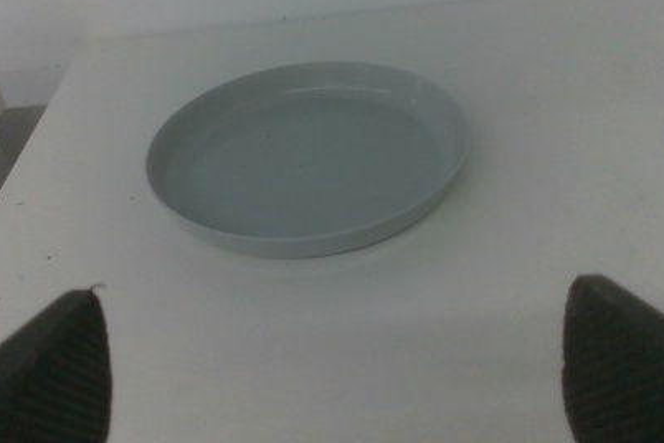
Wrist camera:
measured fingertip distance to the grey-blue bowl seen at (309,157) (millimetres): 318
